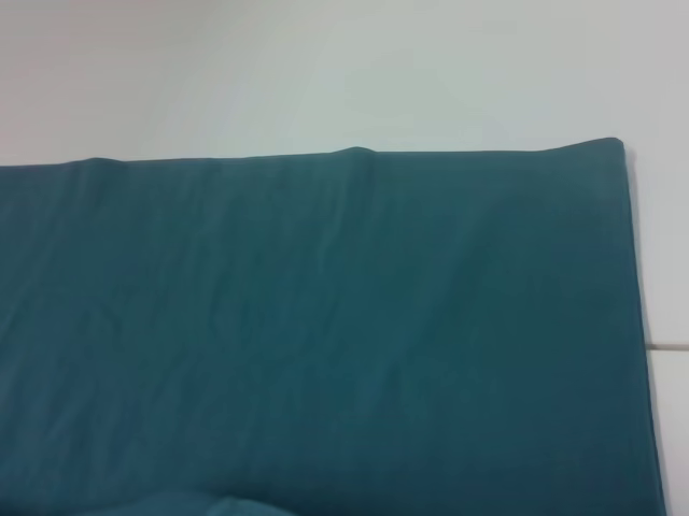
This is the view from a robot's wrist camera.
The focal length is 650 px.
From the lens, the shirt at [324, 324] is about 34.3 cm away.
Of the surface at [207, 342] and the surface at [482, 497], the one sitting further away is the surface at [207, 342].
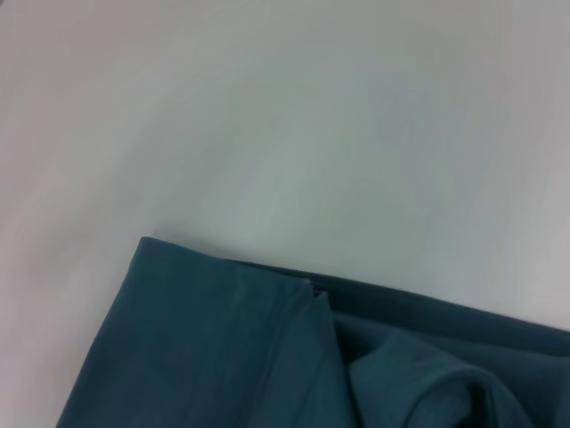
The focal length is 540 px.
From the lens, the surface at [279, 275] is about 28.8 cm away.
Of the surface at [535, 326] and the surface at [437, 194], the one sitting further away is the surface at [437, 194].
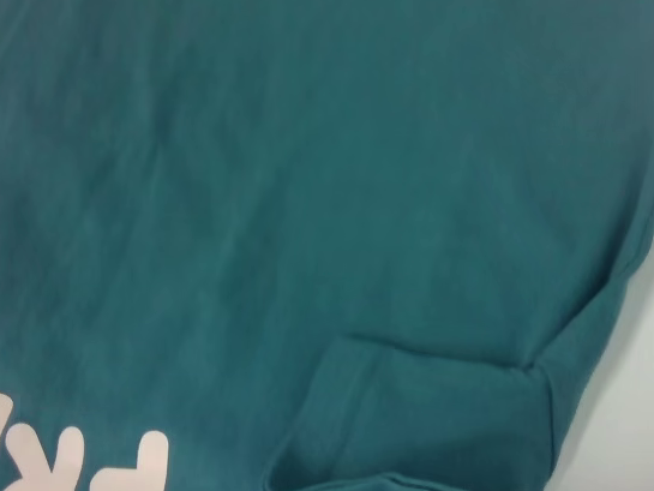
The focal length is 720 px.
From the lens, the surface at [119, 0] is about 41.2 cm away.
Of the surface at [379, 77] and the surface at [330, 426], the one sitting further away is the surface at [379, 77].
